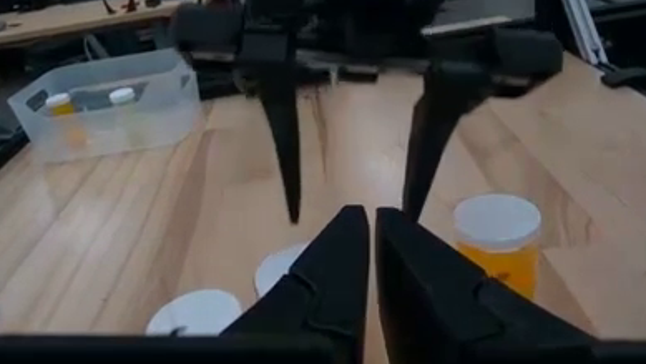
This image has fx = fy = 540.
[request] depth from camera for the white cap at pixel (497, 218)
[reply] Roughly 28.7 cm.
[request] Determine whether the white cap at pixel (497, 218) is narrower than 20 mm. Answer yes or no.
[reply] no
